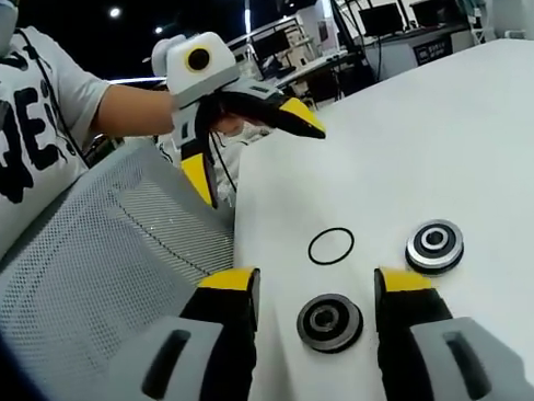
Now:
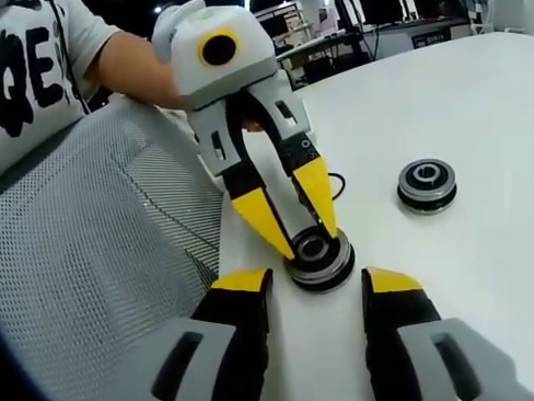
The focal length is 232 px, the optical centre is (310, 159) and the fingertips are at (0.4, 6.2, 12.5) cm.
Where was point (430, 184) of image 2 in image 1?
[438, 251]
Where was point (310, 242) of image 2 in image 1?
[320, 313]
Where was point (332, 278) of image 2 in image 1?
[344, 343]
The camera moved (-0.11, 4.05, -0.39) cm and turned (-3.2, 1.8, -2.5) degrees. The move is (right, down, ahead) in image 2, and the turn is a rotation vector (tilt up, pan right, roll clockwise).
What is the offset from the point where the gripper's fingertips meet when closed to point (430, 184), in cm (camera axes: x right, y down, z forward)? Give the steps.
Same point in image 1: (438, 251)
Lens distortion: too large to triangulate
Depth by eye ≈ 13.8 cm
Right of the camera ≈ 7.9 cm
Down from the camera ≈ 1.6 cm
From the fingertips = (right, down, depth) - fingertips = (7.9, 1.6, 13.8) - (0.4, 6.2, 12.5) = (7.5, -4.6, 1.3) cm
Between the fingers? no
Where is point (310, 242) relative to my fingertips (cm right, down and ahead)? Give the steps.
Same point in image 1: (320, 313)
Lens distortion: too large to triangulate
Depth by eye ≈ 13.4 cm
Right of the camera ≈ 0.0 cm
Down from the camera ≈ 5.0 cm
From the fingertips = (right, down, depth) - fingertips = (0.0, 5.0, 13.4) - (0.4, 6.2, 12.5) = (-0.4, -1.2, 0.9) cm
Between the fingers? maybe
